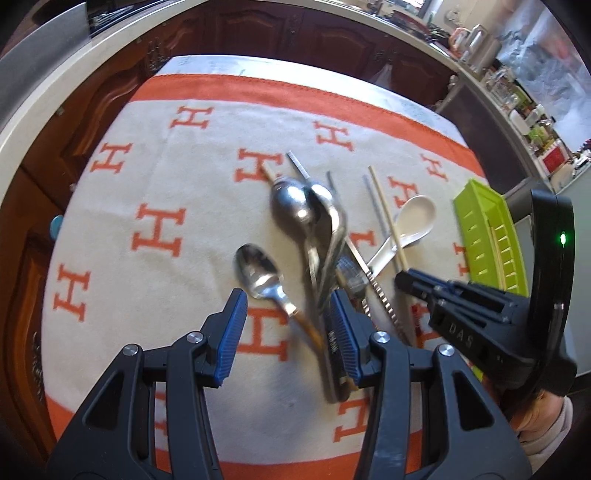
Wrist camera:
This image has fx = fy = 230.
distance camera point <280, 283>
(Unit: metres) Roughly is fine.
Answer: approx. 0.17 metres
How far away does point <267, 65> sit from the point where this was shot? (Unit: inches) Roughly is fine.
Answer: approx. 13 inches
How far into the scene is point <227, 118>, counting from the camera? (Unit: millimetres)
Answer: approx. 237 millimetres
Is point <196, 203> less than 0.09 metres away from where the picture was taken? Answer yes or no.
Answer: no
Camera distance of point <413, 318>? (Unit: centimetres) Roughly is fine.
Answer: approx. 18 centimetres
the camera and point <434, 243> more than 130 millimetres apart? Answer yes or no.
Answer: yes
